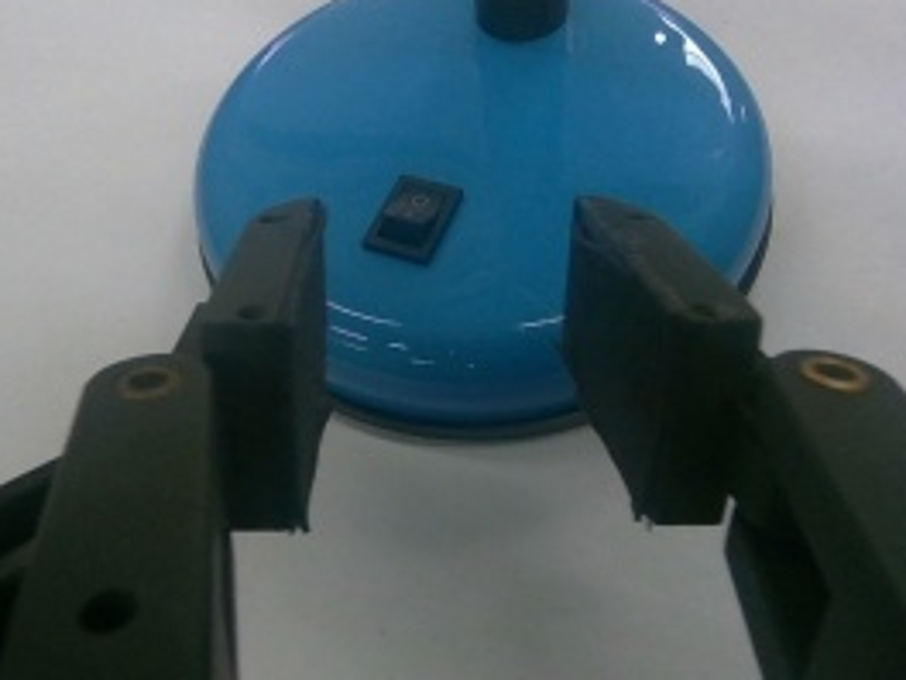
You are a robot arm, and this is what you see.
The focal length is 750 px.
[INFO] the black rocker switch - width (centimetres): 1.3
[INFO] distance from camera to the black rocker switch (centimetres): 15.9
